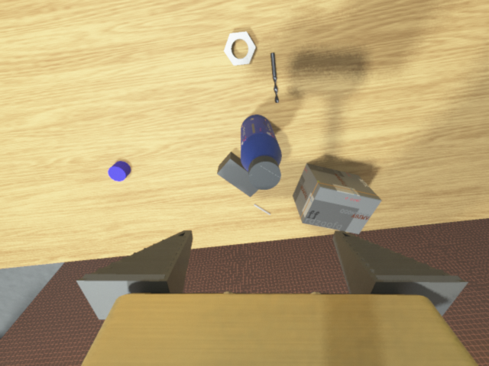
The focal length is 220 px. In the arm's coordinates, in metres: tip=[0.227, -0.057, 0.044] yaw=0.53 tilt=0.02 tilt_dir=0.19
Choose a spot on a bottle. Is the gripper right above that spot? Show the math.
Bottle: at (260, 152)
Going straight down, the gripper lands at: (255, 171)
Gap right in the picture ≈ 0.005 m
Gap up in the picture ≈ 0.010 m
Picture right, in the arm's axes = (cos(yaw), sin(yaw)) = (cos(0.53), sin(0.53)) = (0.863, 0.506)
Picture up, in the arm's axes = (-sin(yaw), cos(yaw)) = (-0.506, 0.863)
Move = gap right × picture right + gap up × picture up = 0.005 × (0.863, 0.506) + 0.010 × (-0.506, 0.863) = (-0.001, 0.011) m
Goal = tip + move = (0.227, -0.057) + (-0.001, 0.011) = (0.226, -0.046) m
Length of the move = √((-0.001)² + 0.011²) = 0.011 m
Lined up (within 0.02 m)? 0.011 < 0.02, so yes
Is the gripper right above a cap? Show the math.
Cap: at (119, 171)
Going straight down, the gripper lands at: (255, 171)
Gap right in the picture ≈ -0.195 m
Gap up in the picture ≈ -0.061 m
Picture right, in the arm's axes = (cos(yaw), sin(yaw)) = (cos(0.53), sin(0.53)) = (0.863, 0.506)
Picture up, in the arm's axes = (-sin(yaw), cos(yaw)) = (-0.506, 0.863)
Move = gap right × picture right + gap up × picture up = -0.195 × (0.863, 0.506) + (-0.061) × (-0.506, 0.863) = (-0.137, -0.151) m
Goal = tip + move = (0.227, -0.057) + (-0.137, -0.151) = (0.090, -0.208) m
Length of the move = √((-0.137)² + (-0.151)²) = 0.204 m
Lined up (within 0.02 m)? 0.204 ≥ 0.02, so no
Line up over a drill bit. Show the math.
Drill bit: at (274, 75)
Going straight down, the gripper lands at: (255, 171)
Gap right in the picture ≈ 0.031 m
Gap up in the picture ≈ 0.068 m
Picture right, in the arm's axes = (cos(yaw), sin(yaw)) = (cos(0.53), sin(0.53)) = (0.863, 0.506)
Picture up, in the arm's axes = (-sin(yaw), cos(yaw)) = (-0.506, 0.863)
Move = gap right × picture right + gap up × picture up = 0.031 × (0.863, 0.506) + 0.068 × (-0.506, 0.863) = (-0.008, 0.074) m
Goal = tip + move = (0.227, -0.057) + (-0.008, 0.074) = (0.219, 0.017) m
Length of the move = √((-0.008)² + 0.074²) = 0.074 m
Lined up before moving (within 0.02 m)? 0.074 ≥ 0.02, so no
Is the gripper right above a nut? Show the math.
Nut: at (228, 48)
Going straight down, the gripper lands at: (255, 171)
Gap right in the picture ≈ -0.026 m
Gap up in the picture ≈ 0.098 m
Picture right, in the arm's axes = (cos(yaw), sin(yaw)) = (cos(0.53), sin(0.53)) = (0.863, 0.506)
Picture up, in the arm's axes = (-sin(yaw), cos(yaw)) = (-0.506, 0.863)
Move = gap right × picture right + gap up × picture up = -0.026 × (0.863, 0.506) + 0.098 × (-0.506, 0.863) = (-0.072, 0.071) m
Goal = tip + move = (0.227, -0.057) + (-0.072, 0.071) = (0.155, 0.014) m
Length of the move = √((-0.072)² + 0.071²) = 0.101 m
Lined up (within 0.02 m)? 0.101 ≥ 0.02, so no
